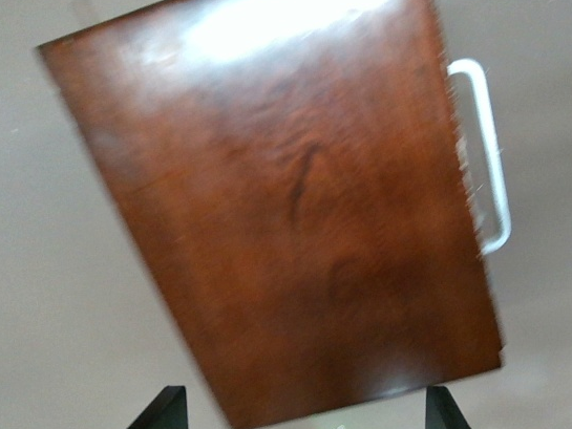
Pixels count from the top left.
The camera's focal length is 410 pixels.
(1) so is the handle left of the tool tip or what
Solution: nope
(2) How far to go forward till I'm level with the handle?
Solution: about 30.6cm
